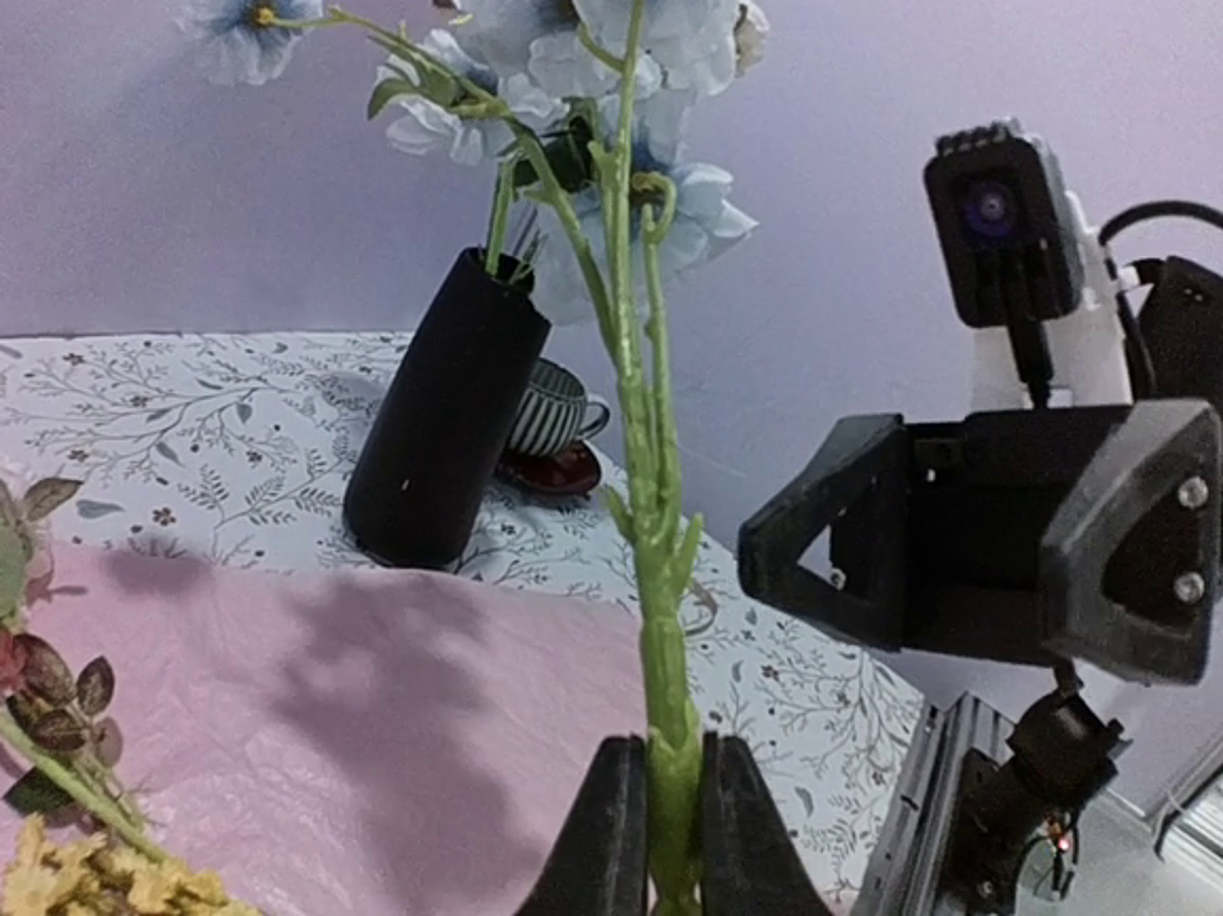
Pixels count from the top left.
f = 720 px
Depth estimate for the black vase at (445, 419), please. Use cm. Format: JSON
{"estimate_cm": 43.2}
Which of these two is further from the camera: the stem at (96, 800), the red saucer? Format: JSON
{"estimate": "red saucer"}
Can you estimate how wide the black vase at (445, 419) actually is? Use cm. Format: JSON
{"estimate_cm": 8.3}
